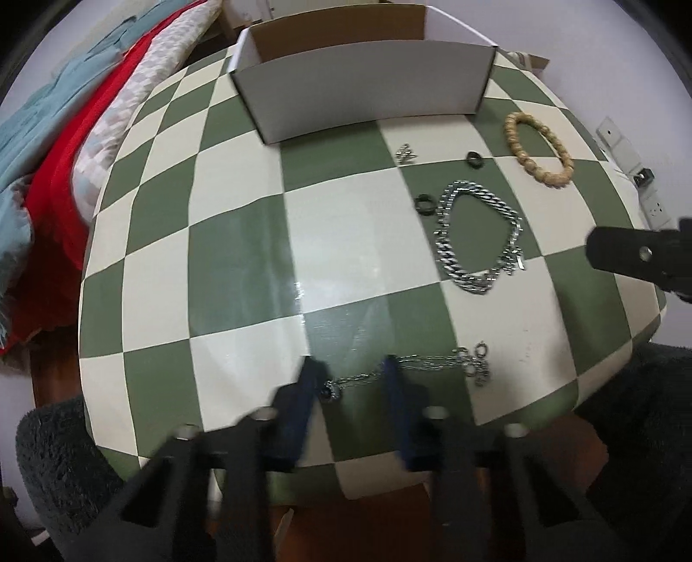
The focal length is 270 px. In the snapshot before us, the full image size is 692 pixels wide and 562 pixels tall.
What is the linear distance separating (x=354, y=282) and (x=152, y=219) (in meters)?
0.176

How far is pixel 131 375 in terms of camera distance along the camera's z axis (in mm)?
138

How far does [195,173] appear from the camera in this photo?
0.573 feet

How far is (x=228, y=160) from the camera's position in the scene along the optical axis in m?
0.173

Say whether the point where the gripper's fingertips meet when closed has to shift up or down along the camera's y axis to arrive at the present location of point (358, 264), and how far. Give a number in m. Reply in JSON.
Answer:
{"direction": "up", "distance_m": 0.050}

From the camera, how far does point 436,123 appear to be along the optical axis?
0.165 meters

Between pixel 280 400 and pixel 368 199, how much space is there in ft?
0.394

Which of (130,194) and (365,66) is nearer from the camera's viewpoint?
(365,66)

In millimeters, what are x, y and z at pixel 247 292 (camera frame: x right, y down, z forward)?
(-57, -1, 145)

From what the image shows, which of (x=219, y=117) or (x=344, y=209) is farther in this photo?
(x=219, y=117)

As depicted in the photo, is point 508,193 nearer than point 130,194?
Yes

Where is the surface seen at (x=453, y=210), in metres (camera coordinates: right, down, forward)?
(0.063, -0.050, 0.146)

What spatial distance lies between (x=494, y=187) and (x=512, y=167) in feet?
0.102

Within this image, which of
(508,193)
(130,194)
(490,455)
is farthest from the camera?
(130,194)

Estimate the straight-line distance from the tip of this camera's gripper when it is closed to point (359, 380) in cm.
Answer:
1.1

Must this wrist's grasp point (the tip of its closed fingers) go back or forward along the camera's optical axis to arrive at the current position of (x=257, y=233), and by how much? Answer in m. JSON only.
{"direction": "forward", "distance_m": 0.023}

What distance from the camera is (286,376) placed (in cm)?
13.1

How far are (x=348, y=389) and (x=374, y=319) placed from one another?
0.038 meters

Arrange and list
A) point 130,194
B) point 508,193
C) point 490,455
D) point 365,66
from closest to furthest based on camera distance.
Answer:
1. point 490,455
2. point 365,66
3. point 508,193
4. point 130,194

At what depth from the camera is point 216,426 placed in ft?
0.415

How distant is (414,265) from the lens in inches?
5.50

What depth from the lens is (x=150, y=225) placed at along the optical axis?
168 millimetres

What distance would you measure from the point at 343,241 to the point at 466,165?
102mm

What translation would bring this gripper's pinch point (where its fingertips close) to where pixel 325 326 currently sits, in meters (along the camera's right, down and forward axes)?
(-0.011, -0.018, 0.005)

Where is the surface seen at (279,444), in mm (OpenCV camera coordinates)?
(-21, 45, 69)

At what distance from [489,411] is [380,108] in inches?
8.08

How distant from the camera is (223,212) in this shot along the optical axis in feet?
0.526
